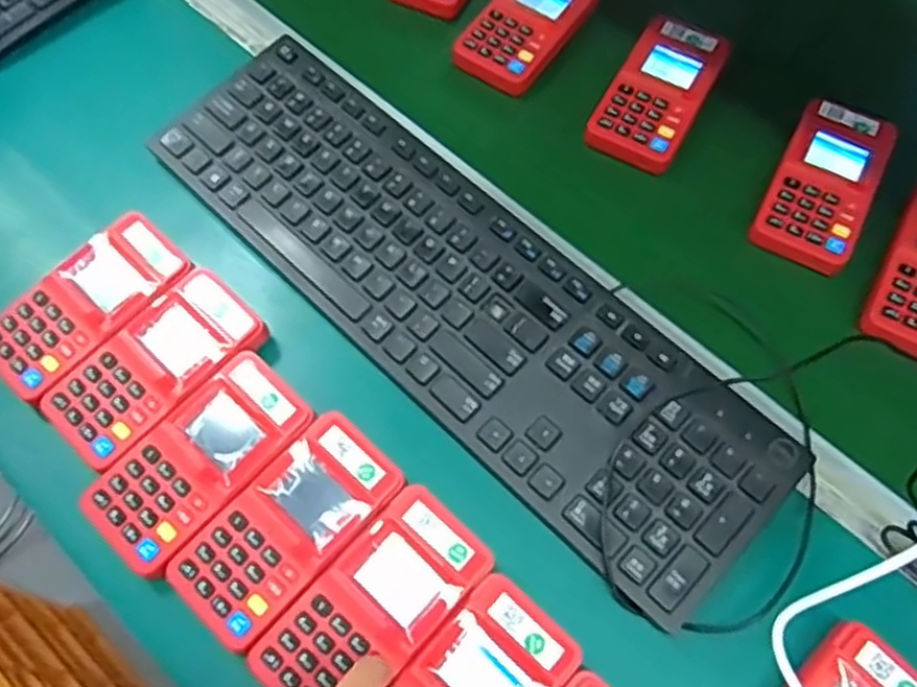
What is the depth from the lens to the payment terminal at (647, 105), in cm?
54.7
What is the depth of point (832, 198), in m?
0.50
